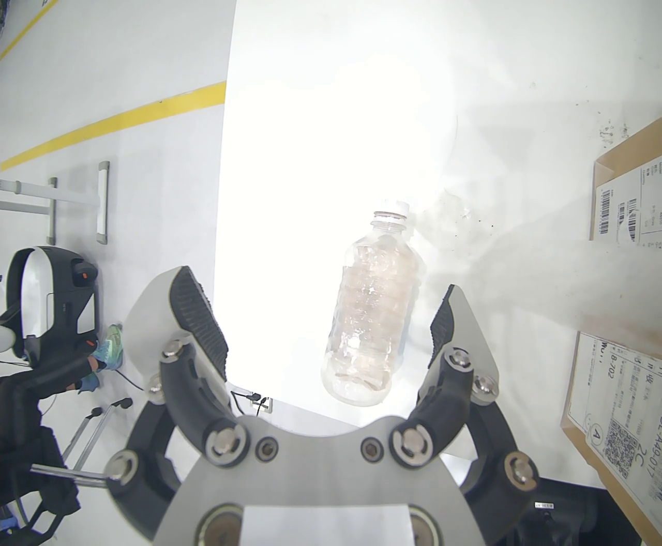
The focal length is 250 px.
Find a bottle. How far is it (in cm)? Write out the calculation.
Position in the image: (380, 268)
Endpoints: (352, 404), (394, 202)
Apparent size = sqrt((394 - 352)**2 + (404 - 202)**2) = 206 px
Physical size ~ 18.0 cm
Depth = focal length * physical size / apparent size = 250 * 18.0 / 206 = 21.8 cm
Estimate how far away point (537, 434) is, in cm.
21.3
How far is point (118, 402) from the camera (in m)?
1.355
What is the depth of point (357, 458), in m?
0.060
